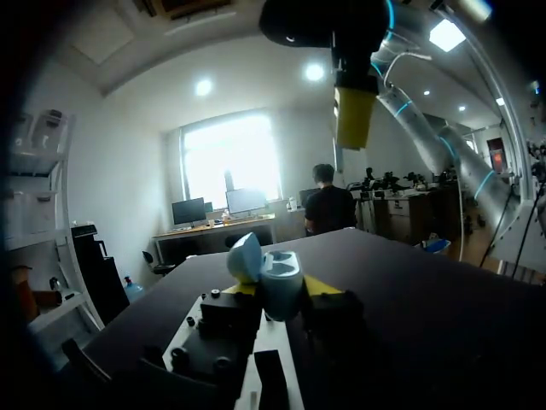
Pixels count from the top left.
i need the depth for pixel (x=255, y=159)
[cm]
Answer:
267.8 cm
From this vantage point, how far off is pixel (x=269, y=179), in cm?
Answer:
270.1 cm
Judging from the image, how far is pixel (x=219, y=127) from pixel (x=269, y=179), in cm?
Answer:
120.8 cm
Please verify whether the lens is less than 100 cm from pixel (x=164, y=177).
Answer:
no
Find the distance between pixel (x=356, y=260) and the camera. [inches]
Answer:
14.6 in
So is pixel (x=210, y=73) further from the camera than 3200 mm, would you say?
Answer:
no
